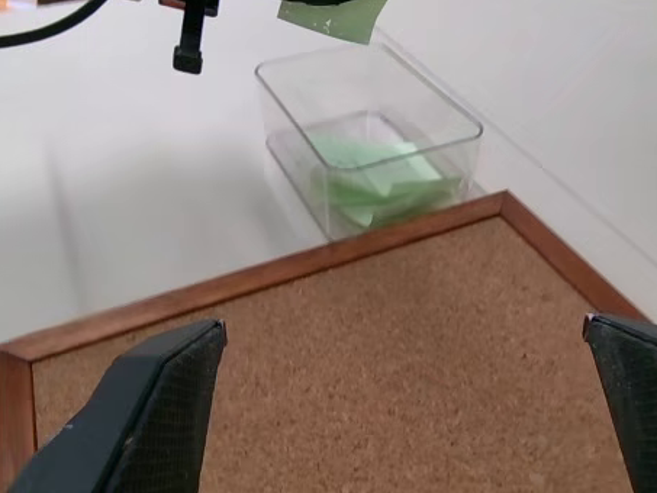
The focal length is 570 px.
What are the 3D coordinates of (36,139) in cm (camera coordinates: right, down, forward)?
(-22.0, -8.0, 44.3)

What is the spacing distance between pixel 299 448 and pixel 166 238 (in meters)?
0.171

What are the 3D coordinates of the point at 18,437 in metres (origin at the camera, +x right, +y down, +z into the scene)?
(-0.128, 0.079, 0.234)

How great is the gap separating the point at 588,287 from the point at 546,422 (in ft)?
0.283

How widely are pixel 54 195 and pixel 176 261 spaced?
0.120 m

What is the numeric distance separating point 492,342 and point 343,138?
0.211 meters

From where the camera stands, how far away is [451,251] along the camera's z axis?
0.310m

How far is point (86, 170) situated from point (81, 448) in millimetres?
381

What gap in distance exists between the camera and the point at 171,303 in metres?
0.285

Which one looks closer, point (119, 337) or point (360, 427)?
point (360, 427)

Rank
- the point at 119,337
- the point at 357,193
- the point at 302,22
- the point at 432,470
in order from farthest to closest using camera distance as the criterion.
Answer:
the point at 357,193, the point at 302,22, the point at 119,337, the point at 432,470

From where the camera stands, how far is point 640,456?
0.081 m

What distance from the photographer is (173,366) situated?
7.7 centimetres

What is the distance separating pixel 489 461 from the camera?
0.216 meters

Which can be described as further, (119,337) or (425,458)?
(119,337)

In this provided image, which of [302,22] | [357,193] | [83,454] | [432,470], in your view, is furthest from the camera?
[357,193]

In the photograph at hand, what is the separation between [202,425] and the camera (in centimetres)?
9.0

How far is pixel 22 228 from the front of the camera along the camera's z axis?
14.24 inches

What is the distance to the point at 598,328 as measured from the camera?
0.321 ft

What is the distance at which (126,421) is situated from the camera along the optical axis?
6.5 cm

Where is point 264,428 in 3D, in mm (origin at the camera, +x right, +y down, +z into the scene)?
(-26, 75, 232)

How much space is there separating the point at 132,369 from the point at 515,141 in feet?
1.280
